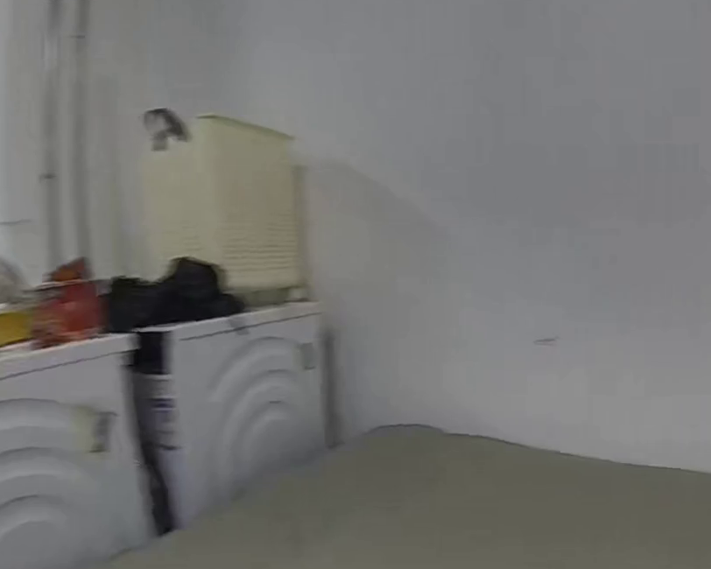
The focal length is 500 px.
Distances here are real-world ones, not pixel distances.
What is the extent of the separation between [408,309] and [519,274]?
32.1 cm

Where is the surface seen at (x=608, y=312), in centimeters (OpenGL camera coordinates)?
(60.8, -4.3, -110.7)

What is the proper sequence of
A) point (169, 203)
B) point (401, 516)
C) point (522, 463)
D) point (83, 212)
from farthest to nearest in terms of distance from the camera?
point (83, 212) > point (169, 203) > point (522, 463) > point (401, 516)

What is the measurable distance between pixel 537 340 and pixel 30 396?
1102 mm

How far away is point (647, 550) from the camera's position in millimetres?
620

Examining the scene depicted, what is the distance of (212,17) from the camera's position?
167.8cm

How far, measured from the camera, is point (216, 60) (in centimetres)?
167.2

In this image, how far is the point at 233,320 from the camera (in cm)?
103.6

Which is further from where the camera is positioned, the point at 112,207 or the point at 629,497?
the point at 112,207

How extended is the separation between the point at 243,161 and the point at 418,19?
2.130ft

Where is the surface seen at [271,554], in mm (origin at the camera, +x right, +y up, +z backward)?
(-123, -398, -653)

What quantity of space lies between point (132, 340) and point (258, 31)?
1250 millimetres

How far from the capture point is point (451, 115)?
4.239 feet

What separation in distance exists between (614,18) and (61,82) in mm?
1742

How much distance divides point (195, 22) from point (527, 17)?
119.9 cm

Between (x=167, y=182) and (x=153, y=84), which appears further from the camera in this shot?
(x=153, y=84)

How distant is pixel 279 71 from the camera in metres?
1.551

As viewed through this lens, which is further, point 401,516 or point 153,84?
point 153,84

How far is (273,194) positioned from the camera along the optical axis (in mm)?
1347

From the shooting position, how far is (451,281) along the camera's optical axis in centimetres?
130.4

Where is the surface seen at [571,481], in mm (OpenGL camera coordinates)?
(456, -383, -912)

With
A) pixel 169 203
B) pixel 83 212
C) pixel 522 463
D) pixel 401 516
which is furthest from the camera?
pixel 83 212

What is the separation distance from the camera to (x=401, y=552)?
65.9 centimetres
